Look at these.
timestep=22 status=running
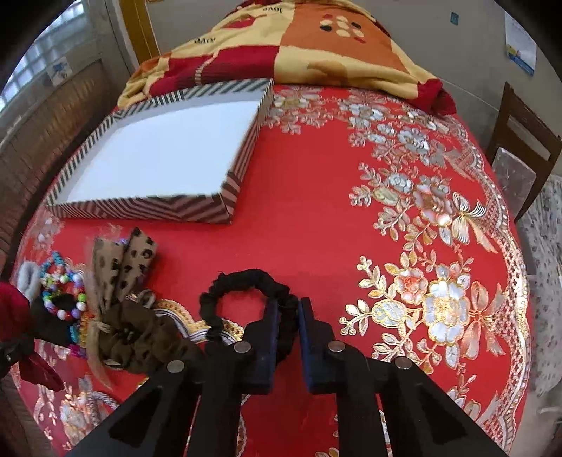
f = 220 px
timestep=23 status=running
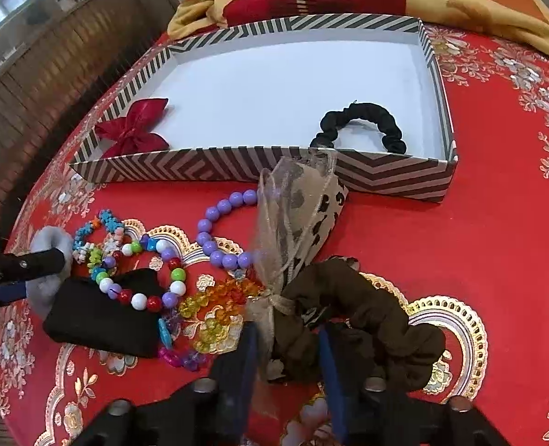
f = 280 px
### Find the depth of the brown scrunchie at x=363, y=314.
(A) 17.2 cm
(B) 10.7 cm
(B) 10.7 cm

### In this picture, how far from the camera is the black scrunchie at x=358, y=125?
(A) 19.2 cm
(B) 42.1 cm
(A) 19.2 cm

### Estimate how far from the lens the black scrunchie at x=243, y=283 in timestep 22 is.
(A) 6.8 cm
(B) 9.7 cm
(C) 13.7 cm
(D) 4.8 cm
(C) 13.7 cm

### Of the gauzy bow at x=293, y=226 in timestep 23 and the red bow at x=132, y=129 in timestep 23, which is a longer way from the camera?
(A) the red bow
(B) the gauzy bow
(A) the red bow

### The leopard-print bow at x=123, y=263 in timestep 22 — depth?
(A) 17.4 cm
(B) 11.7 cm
(B) 11.7 cm

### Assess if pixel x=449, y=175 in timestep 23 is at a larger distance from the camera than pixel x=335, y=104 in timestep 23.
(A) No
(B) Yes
(A) No

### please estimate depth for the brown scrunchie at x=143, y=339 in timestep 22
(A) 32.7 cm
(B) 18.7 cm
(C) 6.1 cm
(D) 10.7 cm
(D) 10.7 cm

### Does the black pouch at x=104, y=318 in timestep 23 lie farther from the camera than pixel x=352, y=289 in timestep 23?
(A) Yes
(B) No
(A) Yes

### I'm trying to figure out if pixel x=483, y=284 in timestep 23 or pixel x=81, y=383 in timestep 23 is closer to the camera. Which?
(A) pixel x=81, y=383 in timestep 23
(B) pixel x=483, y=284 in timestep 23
(B) pixel x=483, y=284 in timestep 23

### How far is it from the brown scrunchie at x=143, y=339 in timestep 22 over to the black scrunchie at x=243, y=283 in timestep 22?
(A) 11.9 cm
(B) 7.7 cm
(B) 7.7 cm

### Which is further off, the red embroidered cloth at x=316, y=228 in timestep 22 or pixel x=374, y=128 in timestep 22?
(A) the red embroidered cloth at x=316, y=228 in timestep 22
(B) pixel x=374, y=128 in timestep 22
(B) pixel x=374, y=128 in timestep 22

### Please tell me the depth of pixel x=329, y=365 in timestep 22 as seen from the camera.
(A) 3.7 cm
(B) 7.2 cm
(B) 7.2 cm

